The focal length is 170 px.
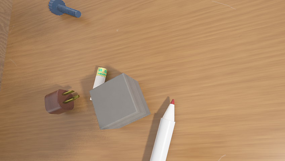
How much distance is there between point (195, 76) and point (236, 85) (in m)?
0.047

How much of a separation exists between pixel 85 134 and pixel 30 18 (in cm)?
27.9

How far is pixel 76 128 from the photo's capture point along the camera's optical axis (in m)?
0.263

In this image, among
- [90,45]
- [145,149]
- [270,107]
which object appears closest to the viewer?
[270,107]

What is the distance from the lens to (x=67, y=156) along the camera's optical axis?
10.13 inches

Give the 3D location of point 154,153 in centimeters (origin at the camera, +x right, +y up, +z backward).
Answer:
(1.4, -8.5, -20.0)

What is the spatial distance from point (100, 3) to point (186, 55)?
183mm

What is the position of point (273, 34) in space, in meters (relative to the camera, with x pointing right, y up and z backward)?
(0.153, 0.054, -0.202)

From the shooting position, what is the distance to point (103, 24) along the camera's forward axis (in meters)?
0.292

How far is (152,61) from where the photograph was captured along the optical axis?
24.6cm

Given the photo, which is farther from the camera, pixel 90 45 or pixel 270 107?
pixel 90 45

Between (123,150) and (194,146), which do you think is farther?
(123,150)

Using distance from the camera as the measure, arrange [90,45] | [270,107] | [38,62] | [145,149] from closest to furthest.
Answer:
[270,107] < [145,149] < [90,45] < [38,62]

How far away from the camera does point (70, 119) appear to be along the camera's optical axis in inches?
10.65

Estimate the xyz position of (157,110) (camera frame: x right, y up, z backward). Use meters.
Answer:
(0.020, -0.039, -0.228)

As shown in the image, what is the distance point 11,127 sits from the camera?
310mm

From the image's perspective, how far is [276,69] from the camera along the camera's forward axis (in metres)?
0.193

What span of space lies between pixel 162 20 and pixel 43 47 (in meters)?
0.233

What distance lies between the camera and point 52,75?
305mm

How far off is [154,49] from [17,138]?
28.0cm

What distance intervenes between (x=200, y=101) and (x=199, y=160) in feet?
0.224

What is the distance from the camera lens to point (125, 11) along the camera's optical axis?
0.282 metres
